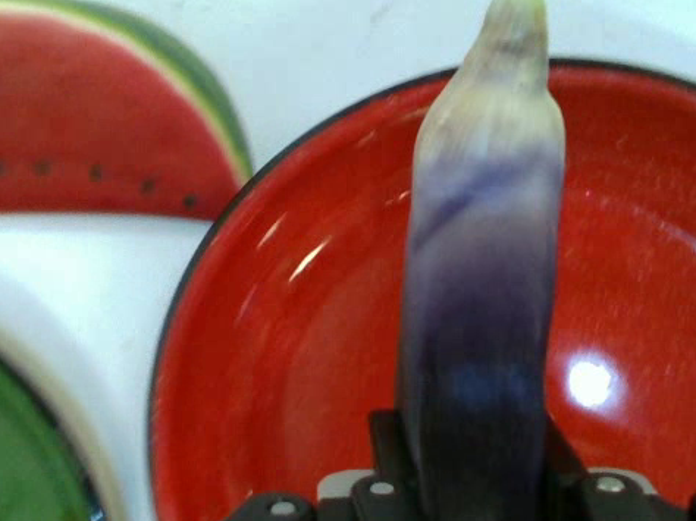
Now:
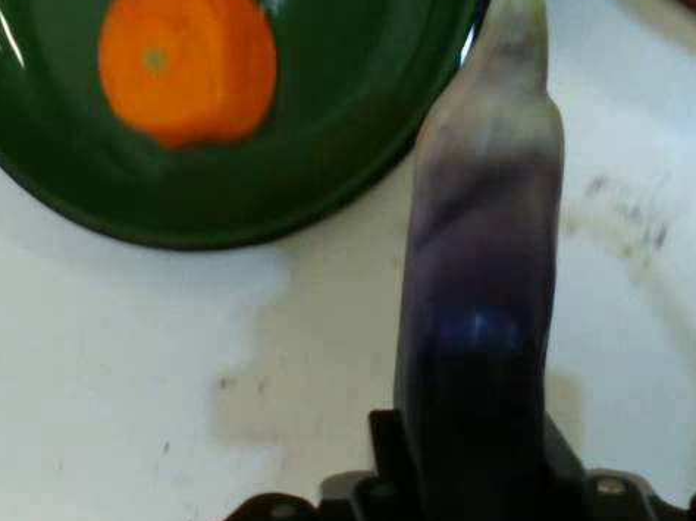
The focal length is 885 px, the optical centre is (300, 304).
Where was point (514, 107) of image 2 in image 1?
moved
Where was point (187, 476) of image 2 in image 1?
out of view
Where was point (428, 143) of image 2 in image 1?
moved
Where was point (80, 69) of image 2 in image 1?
out of view
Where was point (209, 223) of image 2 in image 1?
out of view
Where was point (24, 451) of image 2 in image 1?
out of view
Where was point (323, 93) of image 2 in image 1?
out of view
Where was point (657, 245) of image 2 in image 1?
out of view
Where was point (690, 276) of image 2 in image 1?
out of view
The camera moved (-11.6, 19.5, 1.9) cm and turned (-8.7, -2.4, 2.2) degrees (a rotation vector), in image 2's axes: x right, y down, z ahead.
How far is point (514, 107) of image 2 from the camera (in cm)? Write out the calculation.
Match in image 1: it moved, so can't triangulate
Estimated depth ≈ 14.8 cm
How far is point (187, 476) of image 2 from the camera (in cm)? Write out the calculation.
Match in image 1: out of view, so can't triangulate
Estimated depth ≈ 39.1 cm
